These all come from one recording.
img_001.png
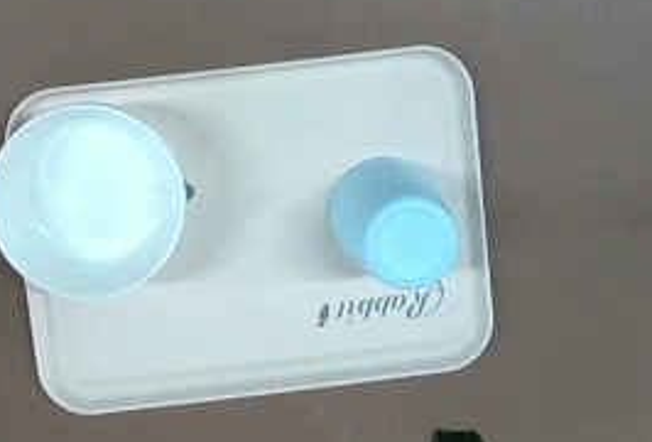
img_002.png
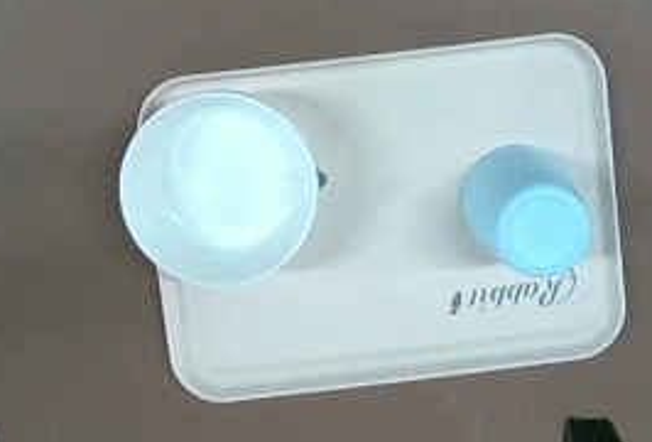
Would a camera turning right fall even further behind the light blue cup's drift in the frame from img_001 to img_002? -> no
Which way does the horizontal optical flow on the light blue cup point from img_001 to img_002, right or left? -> right
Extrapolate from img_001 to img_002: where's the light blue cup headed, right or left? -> right
